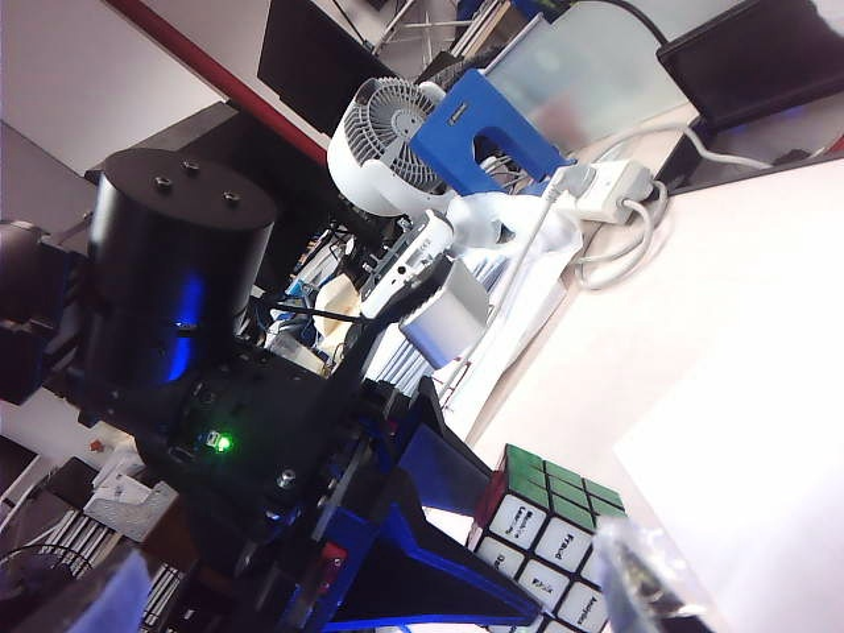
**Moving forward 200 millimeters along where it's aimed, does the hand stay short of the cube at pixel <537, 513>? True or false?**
false

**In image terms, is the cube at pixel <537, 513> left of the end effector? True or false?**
false

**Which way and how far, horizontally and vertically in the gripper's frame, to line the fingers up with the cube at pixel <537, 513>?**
right: 47 millimeters / down: 98 millimeters

